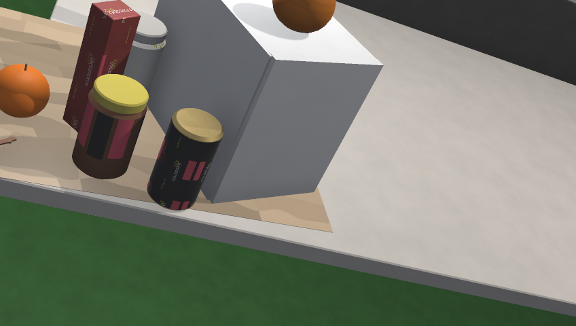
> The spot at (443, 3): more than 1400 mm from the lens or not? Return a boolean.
True
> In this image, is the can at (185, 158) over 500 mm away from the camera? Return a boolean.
True
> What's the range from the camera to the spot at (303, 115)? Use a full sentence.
The estimated depth of the spot at (303, 115) from the camera is 869 mm.
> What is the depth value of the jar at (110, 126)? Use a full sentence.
Looking through the camera, the jar at (110, 126) is about 792 mm away.
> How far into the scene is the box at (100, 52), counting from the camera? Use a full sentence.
The estimated depth of the box at (100, 52) from the camera is 830 mm.
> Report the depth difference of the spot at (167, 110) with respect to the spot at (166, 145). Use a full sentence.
The front-to-back separation from the spot at (166, 145) back to the spot at (167, 110) is 157 mm.
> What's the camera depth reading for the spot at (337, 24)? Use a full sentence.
In camera coordinates, the spot at (337, 24) has a depth of 938 mm.
